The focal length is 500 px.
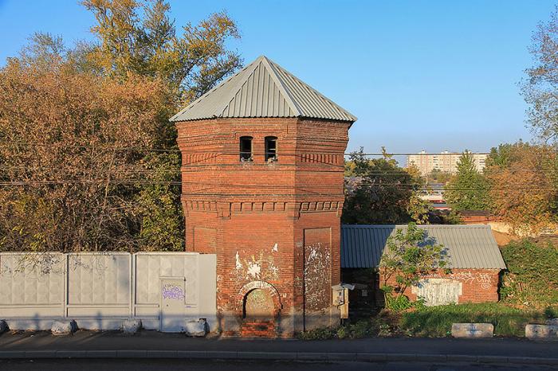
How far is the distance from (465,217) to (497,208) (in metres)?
3.72

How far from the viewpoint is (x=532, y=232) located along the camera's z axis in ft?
105

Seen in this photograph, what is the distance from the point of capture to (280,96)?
44.5 feet

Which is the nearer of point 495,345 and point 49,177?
point 495,345

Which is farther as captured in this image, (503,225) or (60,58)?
(503,225)

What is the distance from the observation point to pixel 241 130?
13.1 m

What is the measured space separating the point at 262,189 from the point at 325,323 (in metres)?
4.11

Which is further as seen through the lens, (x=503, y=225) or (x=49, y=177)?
(x=503, y=225)

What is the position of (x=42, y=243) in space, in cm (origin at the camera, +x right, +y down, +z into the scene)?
(-737, 180, 1561)

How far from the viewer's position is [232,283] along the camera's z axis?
1314 cm

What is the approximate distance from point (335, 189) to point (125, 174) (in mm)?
7348

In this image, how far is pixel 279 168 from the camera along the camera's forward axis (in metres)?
13.0

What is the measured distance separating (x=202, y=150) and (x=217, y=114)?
1325 millimetres

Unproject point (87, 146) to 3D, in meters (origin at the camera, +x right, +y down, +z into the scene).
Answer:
(-6.42, -1.29, 16.75)

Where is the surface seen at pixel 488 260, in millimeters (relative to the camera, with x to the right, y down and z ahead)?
(7751, 2790, 18531)

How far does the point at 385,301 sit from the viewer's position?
60.0 feet

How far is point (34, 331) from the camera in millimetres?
13516

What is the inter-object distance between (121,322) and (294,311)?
187 inches

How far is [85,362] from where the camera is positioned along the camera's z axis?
11.5m

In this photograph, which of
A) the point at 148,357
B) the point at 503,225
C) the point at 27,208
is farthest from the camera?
the point at 503,225

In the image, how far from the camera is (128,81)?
2056 centimetres

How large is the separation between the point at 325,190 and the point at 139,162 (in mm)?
7255

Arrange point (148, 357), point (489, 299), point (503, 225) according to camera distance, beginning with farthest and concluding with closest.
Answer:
point (503, 225) → point (489, 299) → point (148, 357)
